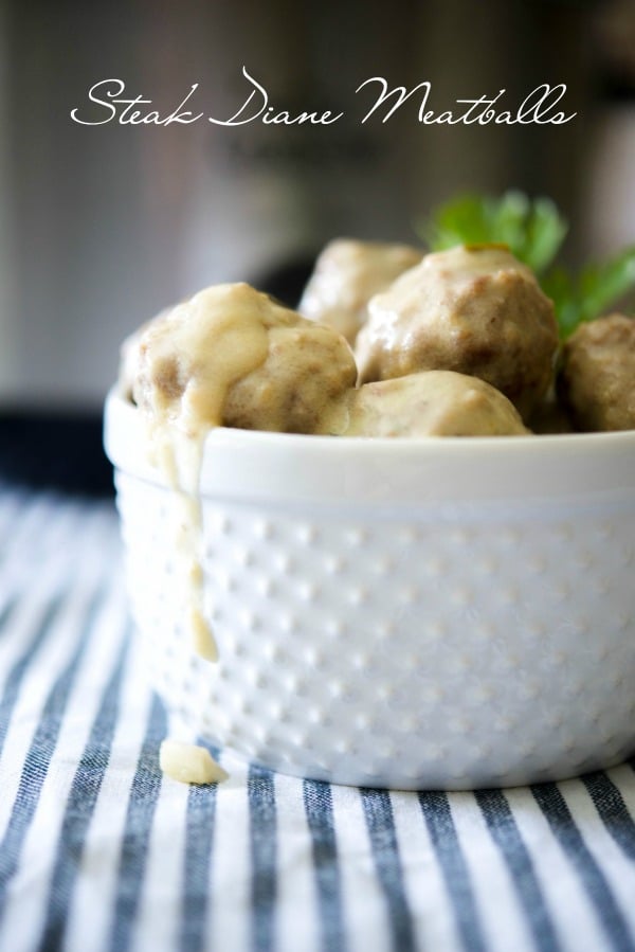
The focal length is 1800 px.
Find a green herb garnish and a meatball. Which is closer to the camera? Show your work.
Green herb garnish: at (501, 226), depth ≈ 40.6 cm
Meatball: at (239, 364), depth ≈ 32.0 cm
Depths: 32.0 < 40.6
Closer: meatball
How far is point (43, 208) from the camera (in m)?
0.523
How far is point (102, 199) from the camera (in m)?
0.521
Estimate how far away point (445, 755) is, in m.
0.321
